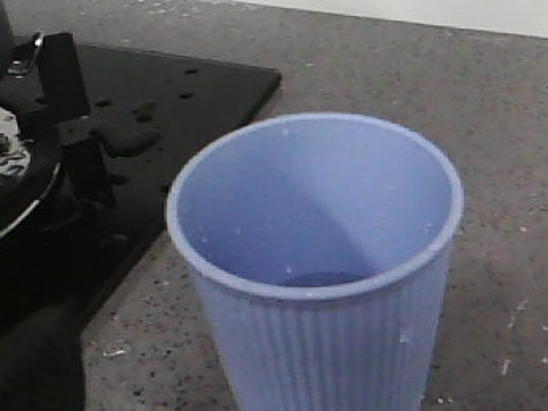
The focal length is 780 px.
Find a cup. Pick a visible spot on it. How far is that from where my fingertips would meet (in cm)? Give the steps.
Where the fingertips would meet: at (389, 361), depth ≈ 11.7 cm
Cup: at (313, 221), depth ≈ 27.1 cm
Ahead = object depth - fingertip depth = 27.1 - 11.7 = 15.4 cm
Right of the fingertips ≈ -2.2 cm
Down from the fingertips ≈ -0.6 cm
Distance = √(ahead² + right² + down²) = √(15.4² + (-2.2)² + (-0.6)²) = 15.6 cm
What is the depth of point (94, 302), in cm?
33.0
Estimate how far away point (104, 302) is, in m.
0.333
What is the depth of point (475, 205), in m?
0.392
